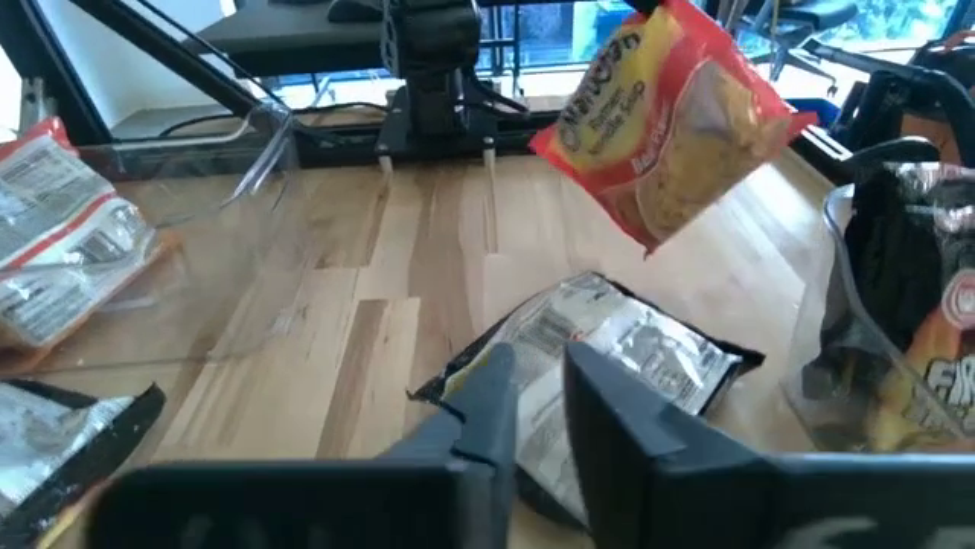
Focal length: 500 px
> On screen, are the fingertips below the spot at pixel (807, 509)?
No.
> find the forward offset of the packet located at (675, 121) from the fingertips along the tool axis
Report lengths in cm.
The packet located at (675, 121): 16.6 centimeters.
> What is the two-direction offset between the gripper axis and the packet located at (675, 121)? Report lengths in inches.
Shift 3.1 inches right and 1.6 inches up.
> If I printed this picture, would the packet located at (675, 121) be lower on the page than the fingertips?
No.
